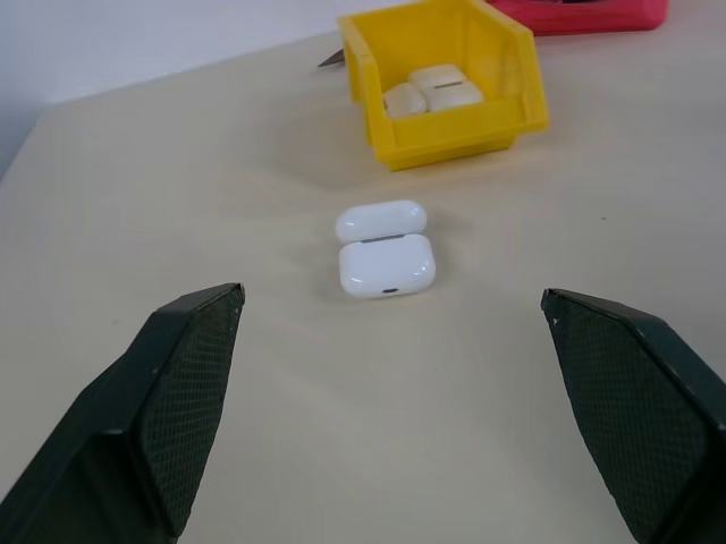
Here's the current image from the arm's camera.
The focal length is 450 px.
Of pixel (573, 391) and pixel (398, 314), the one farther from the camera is pixel (398, 314).
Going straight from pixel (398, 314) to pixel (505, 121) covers 6.7 inches.
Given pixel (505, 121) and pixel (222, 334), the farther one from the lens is pixel (505, 121).
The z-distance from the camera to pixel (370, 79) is 12.2 inches.
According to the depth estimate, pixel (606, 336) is 3.1 inches from the camera.
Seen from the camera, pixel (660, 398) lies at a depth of 2.5 inches.
